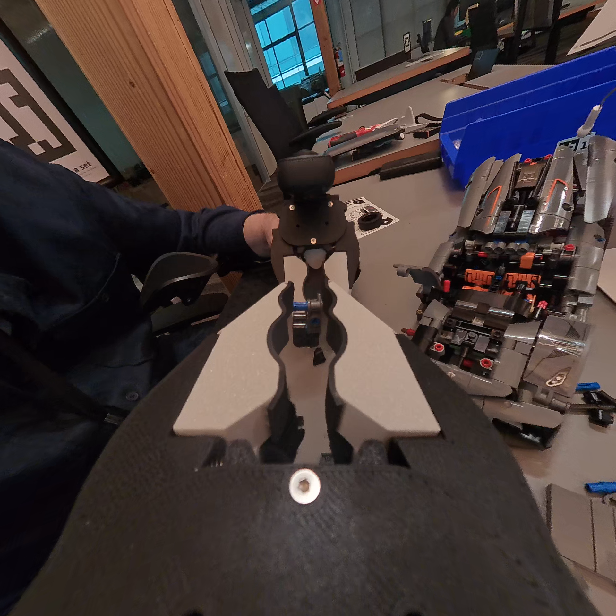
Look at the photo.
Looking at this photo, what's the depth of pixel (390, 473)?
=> Roughly 5.1 centimetres
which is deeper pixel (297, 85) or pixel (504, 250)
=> Pixel (297, 85)
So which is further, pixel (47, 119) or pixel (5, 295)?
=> Pixel (47, 119)
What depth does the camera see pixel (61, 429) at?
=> Roughly 25.8 centimetres
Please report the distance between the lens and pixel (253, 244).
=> Roughly 40.4 centimetres
